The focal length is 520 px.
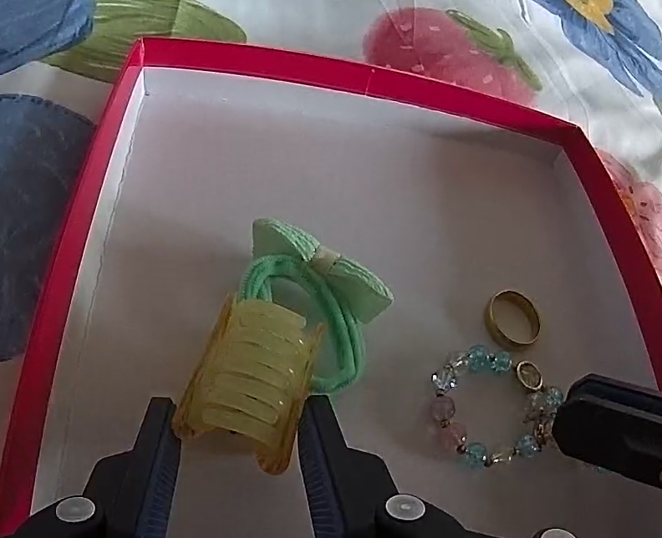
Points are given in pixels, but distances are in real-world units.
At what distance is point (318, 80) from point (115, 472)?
0.569ft

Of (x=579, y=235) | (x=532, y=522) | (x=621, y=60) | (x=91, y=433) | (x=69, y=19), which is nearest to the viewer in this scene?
(x=91, y=433)

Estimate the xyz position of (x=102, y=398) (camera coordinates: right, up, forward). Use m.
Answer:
(-0.060, -0.035, 0.124)

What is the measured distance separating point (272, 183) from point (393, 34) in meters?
0.150

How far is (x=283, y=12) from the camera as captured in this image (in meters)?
0.263

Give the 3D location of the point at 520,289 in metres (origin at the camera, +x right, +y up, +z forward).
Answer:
(0.074, -0.007, 0.192)

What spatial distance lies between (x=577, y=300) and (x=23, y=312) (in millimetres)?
203

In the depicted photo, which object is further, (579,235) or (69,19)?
(579,235)

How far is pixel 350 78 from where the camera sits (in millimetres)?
209

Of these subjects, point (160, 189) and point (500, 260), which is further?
point (500, 260)

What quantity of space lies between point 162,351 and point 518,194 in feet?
0.554

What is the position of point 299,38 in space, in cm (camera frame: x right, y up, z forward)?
(-1.3, 12.2, 25.5)

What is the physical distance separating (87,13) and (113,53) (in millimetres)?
32

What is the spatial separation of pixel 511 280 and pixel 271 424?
0.395ft

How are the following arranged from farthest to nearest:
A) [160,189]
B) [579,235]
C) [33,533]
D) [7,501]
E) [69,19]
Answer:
[579,235] > [69,19] > [160,189] > [7,501] > [33,533]

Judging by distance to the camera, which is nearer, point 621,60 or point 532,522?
point 532,522

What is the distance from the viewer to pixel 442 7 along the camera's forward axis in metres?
0.303

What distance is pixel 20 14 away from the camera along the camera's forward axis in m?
0.182

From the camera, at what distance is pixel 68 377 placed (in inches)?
4.74

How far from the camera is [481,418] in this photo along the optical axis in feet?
0.509

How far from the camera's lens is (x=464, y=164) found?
223 mm

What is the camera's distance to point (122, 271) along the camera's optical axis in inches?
5.80

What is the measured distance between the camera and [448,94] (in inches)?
8.62
